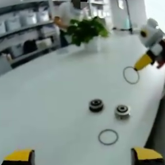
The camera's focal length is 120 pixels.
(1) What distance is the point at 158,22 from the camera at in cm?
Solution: 378.5 cm
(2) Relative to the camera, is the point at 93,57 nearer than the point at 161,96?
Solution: no
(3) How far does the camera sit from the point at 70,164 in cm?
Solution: 20.1 cm
